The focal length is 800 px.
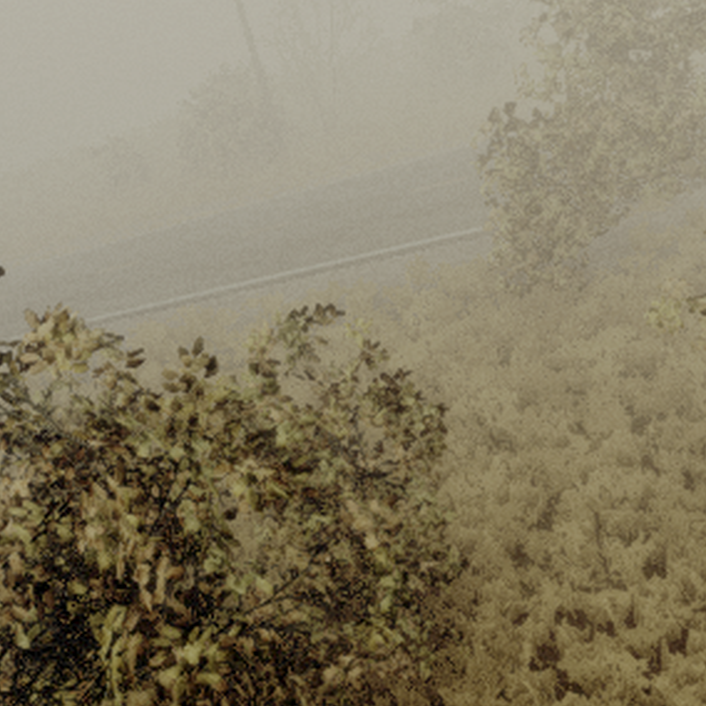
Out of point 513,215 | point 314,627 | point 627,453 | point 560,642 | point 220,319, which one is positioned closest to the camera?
point 314,627

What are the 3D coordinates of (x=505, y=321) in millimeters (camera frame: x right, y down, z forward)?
(2575, -483, 14230)

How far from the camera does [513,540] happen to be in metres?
9.55

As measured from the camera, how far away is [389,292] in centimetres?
1616

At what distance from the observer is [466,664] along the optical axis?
26.2ft

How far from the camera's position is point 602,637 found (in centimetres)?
795

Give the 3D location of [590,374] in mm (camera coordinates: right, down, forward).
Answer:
(3391, 356, 12033)

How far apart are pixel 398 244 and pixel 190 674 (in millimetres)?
15861

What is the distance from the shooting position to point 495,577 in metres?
9.43

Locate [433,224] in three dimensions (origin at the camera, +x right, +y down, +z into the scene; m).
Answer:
(1.83, -2.98, 19.63)

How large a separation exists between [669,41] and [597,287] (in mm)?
4075

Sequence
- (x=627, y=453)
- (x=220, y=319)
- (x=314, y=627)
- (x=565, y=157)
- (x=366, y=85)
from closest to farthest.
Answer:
(x=314, y=627) < (x=627, y=453) < (x=565, y=157) < (x=220, y=319) < (x=366, y=85)

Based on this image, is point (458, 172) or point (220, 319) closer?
point (220, 319)

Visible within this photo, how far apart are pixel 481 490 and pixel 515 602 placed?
185cm

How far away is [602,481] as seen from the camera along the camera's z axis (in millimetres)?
9943

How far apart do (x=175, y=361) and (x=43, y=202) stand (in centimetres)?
2574

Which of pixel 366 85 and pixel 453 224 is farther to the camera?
pixel 366 85

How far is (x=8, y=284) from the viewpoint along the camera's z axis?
26.6 m

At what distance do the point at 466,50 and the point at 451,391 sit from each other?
70.3 feet

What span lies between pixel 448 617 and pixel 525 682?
108 cm

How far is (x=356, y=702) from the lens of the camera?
793 centimetres

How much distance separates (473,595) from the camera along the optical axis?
8.64 metres

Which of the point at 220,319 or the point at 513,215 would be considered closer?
the point at 513,215
